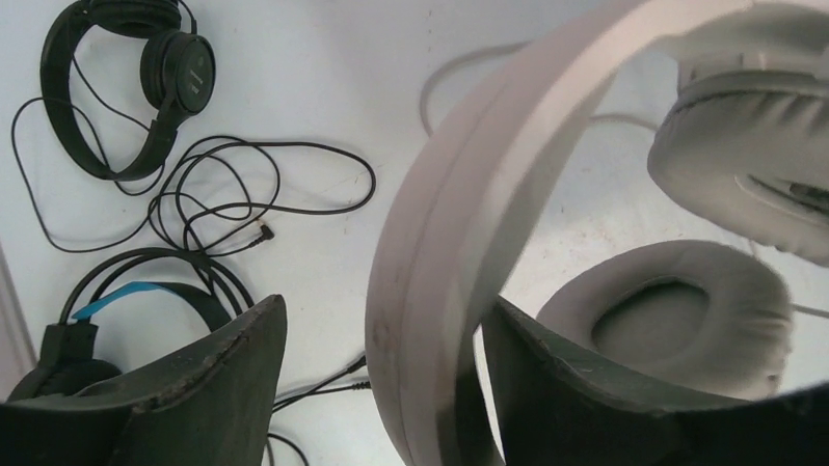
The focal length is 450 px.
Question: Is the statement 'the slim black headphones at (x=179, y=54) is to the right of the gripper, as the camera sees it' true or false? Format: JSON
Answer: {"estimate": "false"}

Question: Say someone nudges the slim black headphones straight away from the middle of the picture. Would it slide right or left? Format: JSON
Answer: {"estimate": "left"}

